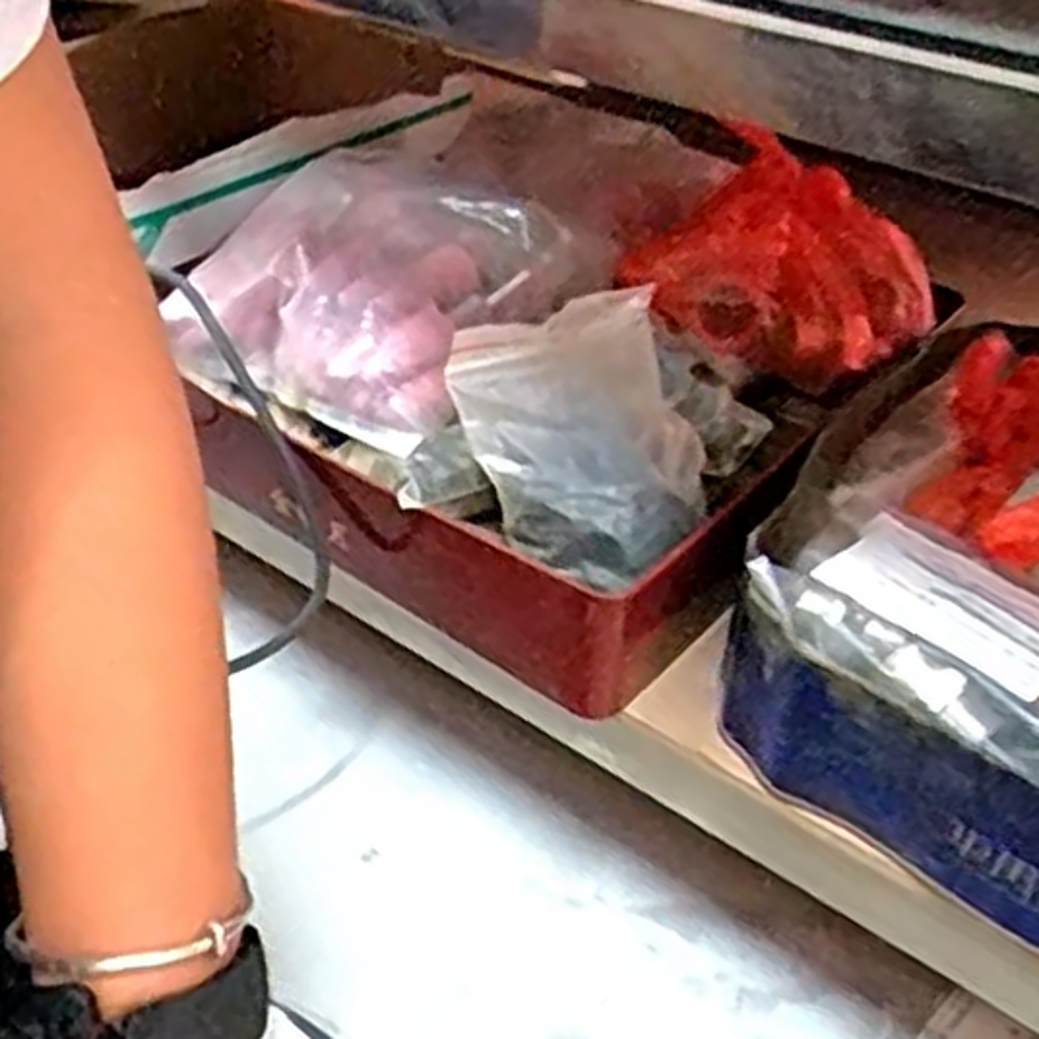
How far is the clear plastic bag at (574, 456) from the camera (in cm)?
41.1
